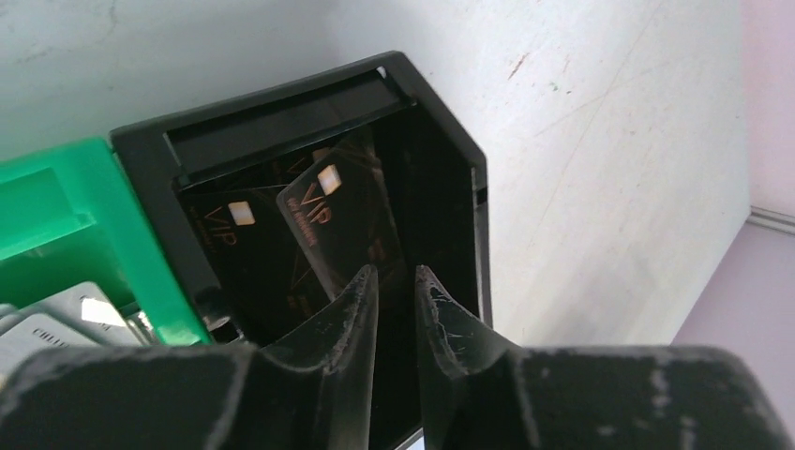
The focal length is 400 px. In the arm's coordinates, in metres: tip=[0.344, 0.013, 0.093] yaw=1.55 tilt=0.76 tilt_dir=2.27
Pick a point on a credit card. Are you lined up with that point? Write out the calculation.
Credit card: pixel (332, 202)
Going straight down, the gripper lands at: (327, 226)
Gap right in the picture ≈ 0.004 m
Gap up in the picture ≈ 0.012 m
Picture right, in the arm's axes = (cos(yaw), sin(yaw)) = (cos(1.55), sin(1.55)) = (0.021, 1.000)
Picture up, in the arm's axes = (-sin(yaw), cos(yaw)) = (-1.000, 0.021)
Move = gap right × picture right + gap up × picture up = 0.004 × (0.021, 1.000) + 0.012 × (-1.000, 0.021) = (-0.012, 0.004) m
New position = tip + move = (0.344, 0.013) + (-0.012, 0.004) = (0.332, 0.017) m
Length of the move = √((-0.012)² + 0.004²) = 0.013 m
Lined up (within 0.02 m)? 0.013 < 0.02, so yes
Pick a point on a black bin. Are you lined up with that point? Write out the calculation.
Black bin: pixel (188, 147)
Going straight down, the gripper lands at: (327, 226)
Gap right in the picture ≈ -0.053 m
Gap up in the picture ≈ 0.046 m
Picture right, in the arm's axes = (cos(yaw), sin(yaw)) = (cos(1.55), sin(1.55)) = (0.021, 1.000)
Picture up, in the arm's axes = (-sin(yaw), cos(yaw)) = (-1.000, 0.021)
Move = gap right × picture right + gap up × picture up = -0.053 × (0.021, 1.000) + 0.046 × (-1.000, 0.021) = (-0.047, -0.052) m
New position = tip + move = (0.344, 0.013) + (-0.047, -0.052) = (0.297, -0.039) m
Length of the move = √((-0.047)² + (-0.052)²) = 0.070 m
Lined up (within 0.02 m)? 0.070 ≥ 0.02, so no
